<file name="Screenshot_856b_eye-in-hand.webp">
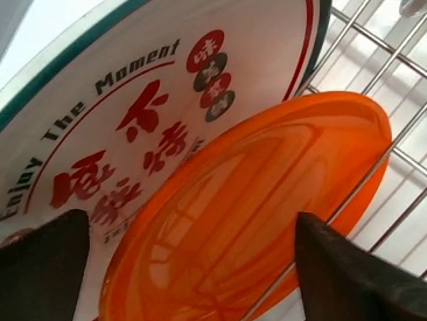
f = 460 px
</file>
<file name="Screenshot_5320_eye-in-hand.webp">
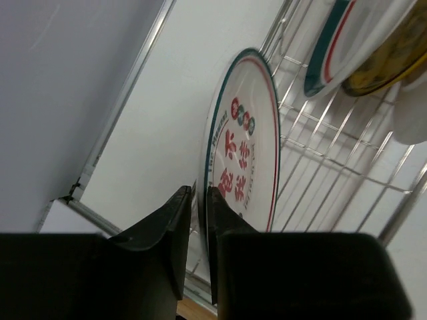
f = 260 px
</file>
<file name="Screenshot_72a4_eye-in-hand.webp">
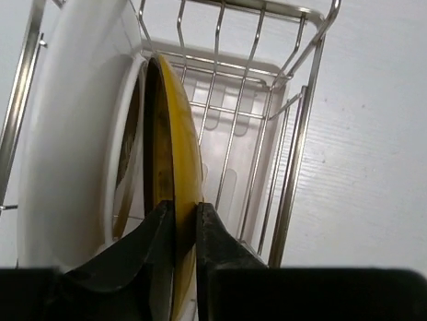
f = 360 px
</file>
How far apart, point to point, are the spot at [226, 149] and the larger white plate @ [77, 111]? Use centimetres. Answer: 22.0 cm
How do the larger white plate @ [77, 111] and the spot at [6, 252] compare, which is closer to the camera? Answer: The larger white plate @ [77, 111]
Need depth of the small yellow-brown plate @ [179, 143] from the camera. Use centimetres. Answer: 13.7 cm
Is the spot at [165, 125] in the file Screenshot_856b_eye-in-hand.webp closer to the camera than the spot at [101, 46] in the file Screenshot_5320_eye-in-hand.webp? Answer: Yes
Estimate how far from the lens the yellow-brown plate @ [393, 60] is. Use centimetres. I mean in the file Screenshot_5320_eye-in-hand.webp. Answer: 24.3 cm
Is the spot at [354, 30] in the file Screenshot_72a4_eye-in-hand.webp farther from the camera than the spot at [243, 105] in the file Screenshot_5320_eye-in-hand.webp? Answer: Yes
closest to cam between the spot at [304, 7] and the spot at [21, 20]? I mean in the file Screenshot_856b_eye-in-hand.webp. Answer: The spot at [304, 7]
